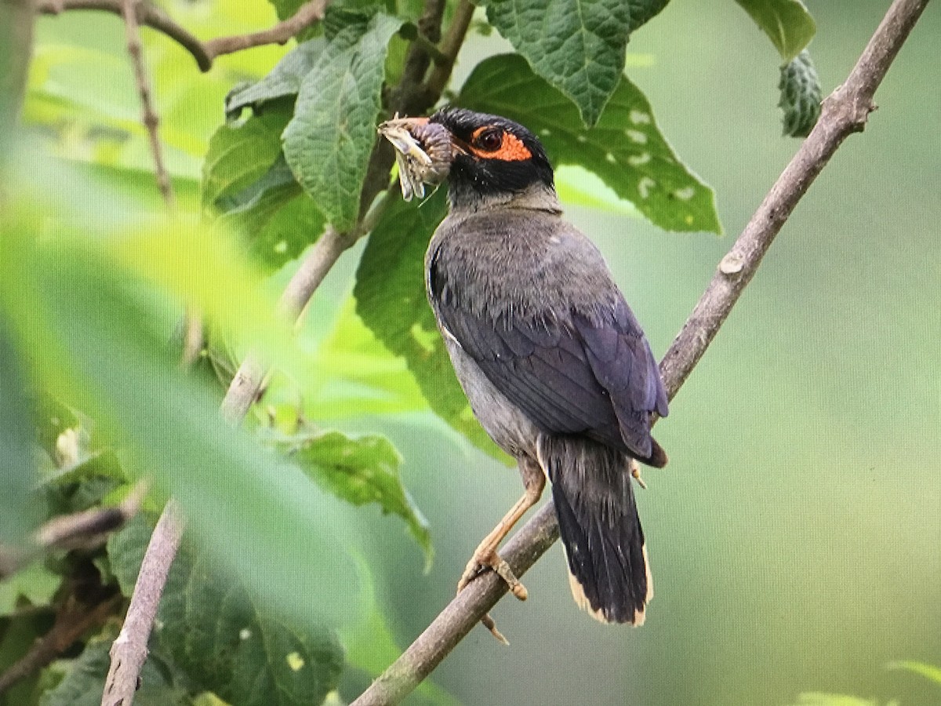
<question>In this picture, how far from the camera is the perched bird at pixel (542, 352) in centimeters?</question>
<answer>43.5cm</answer>
